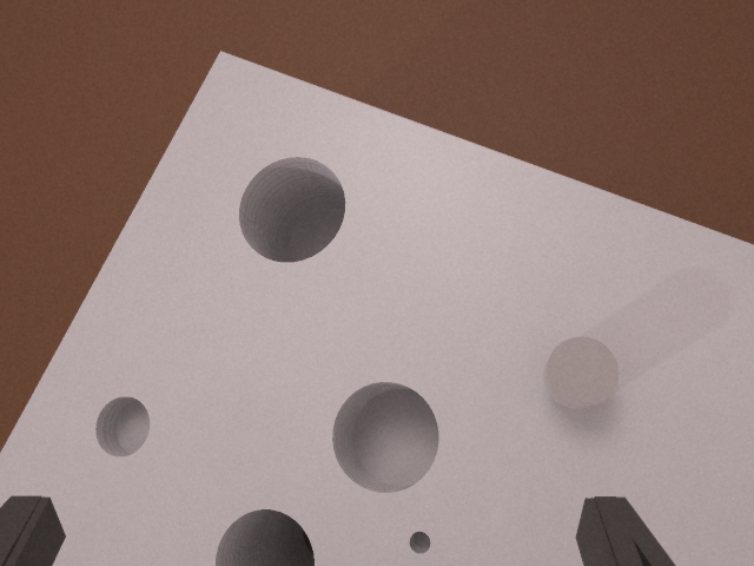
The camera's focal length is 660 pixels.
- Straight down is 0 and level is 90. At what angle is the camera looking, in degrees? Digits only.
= 17
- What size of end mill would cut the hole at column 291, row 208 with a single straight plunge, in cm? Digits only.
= 3
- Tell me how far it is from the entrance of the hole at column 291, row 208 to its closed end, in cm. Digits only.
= 4
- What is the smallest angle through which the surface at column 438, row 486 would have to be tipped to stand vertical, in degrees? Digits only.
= 90
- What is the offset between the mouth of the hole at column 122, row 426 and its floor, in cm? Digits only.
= 1
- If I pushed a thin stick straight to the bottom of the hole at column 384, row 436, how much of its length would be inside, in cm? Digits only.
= 2
